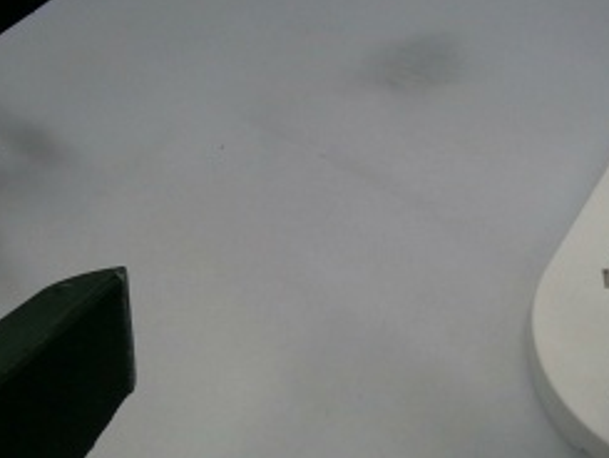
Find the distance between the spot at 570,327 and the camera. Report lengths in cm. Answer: Around 17.7 cm.
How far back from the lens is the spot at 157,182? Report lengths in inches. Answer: Around 13.3 in.
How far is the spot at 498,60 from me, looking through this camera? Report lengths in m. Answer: Around 0.306 m.
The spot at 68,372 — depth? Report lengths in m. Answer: Around 0.074 m.
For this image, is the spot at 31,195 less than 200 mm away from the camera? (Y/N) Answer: N.
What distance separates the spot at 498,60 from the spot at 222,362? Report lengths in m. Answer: Around 0.224 m.
